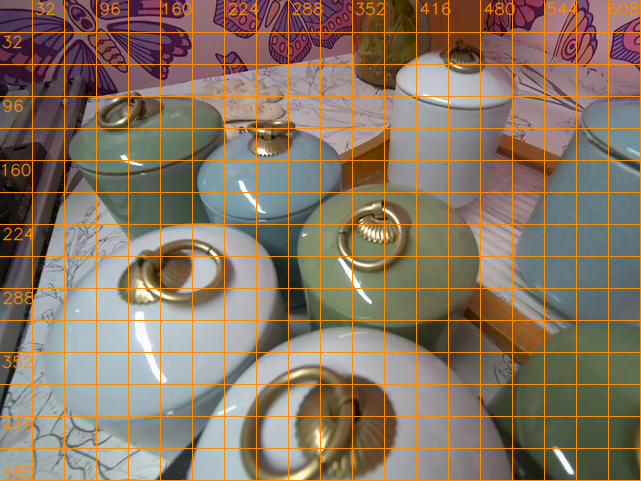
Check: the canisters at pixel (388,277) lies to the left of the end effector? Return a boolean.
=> False
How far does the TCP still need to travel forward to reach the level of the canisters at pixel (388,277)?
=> 2.9 centimetres.
